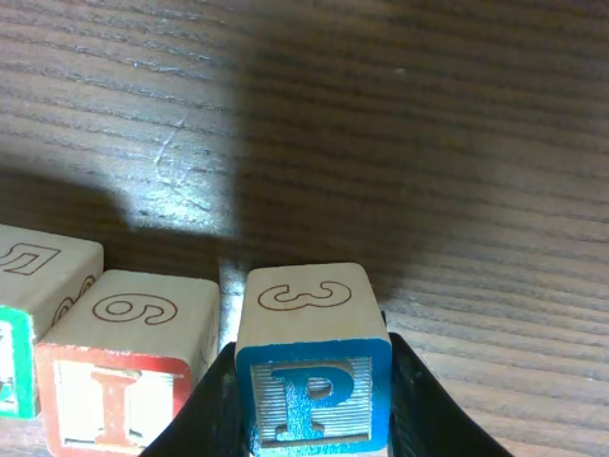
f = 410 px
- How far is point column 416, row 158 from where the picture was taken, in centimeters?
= 9.4
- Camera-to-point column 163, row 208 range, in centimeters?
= 9.8
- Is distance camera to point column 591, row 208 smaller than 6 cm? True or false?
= false
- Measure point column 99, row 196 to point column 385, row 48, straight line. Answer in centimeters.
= 7.3
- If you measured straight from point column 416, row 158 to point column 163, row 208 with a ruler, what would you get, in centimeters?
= 6.1
